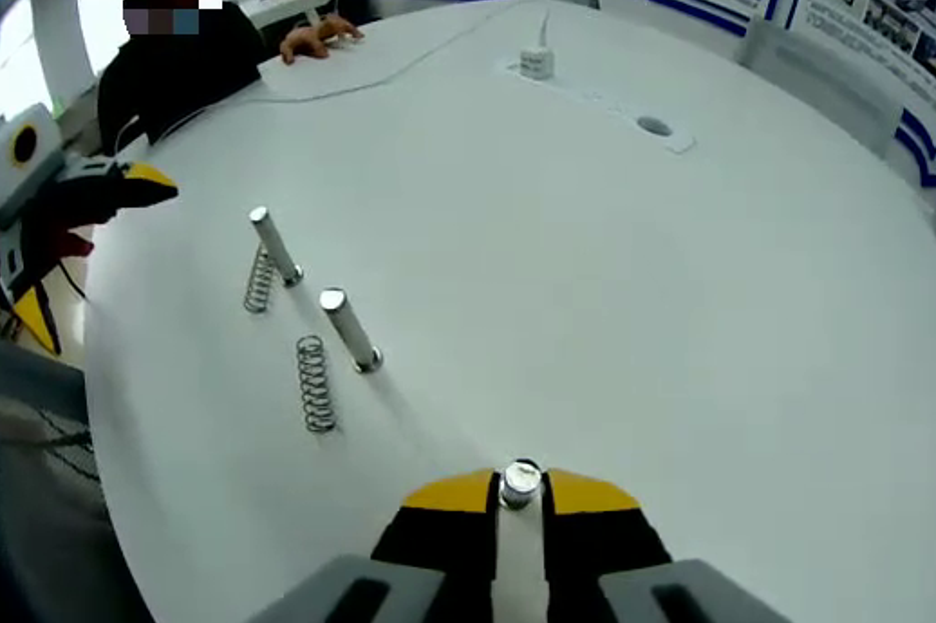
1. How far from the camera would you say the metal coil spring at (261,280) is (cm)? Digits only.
21.6
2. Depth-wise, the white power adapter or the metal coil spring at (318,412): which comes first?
metal coil spring
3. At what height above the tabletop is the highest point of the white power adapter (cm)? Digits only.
4.1
